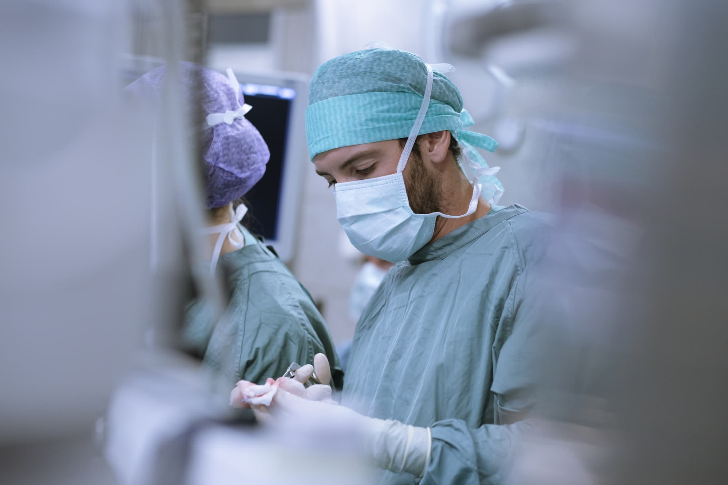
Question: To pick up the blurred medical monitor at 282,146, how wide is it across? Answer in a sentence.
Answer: It measures about 34.4 cm.

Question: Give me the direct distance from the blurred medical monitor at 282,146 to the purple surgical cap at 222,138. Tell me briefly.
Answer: Best guess: 37.8 cm.

